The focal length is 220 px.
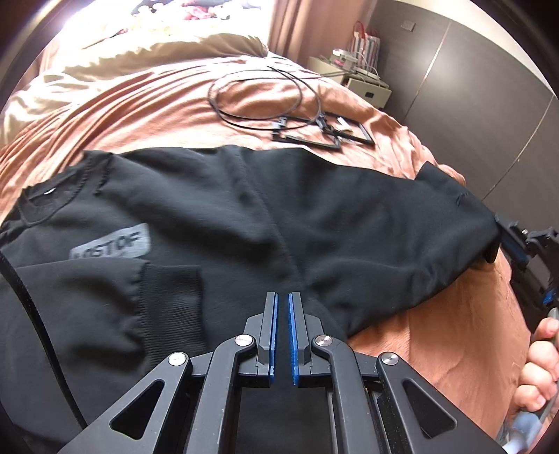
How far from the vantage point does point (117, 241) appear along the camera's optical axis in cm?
16.8

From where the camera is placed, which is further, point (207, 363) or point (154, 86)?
point (154, 86)

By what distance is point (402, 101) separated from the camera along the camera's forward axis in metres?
1.000

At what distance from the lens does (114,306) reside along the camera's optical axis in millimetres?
124

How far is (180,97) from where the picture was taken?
11.76 inches

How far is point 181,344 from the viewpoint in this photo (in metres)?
0.124

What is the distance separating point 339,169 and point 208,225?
0.185 meters

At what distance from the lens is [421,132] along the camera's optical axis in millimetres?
999

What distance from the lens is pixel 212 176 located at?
8.98 inches

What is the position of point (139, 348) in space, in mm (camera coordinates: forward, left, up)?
(115, 100, -75)

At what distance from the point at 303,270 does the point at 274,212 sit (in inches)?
2.53

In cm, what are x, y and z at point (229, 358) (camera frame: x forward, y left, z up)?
(6.5, 1.8, -4.0)

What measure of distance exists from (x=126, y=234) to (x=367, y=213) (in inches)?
10.23

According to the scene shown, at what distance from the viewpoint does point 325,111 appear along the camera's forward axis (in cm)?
36.3

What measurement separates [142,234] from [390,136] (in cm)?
48.7

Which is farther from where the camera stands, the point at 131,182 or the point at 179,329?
the point at 131,182

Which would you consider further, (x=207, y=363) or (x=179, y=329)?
(x=179, y=329)
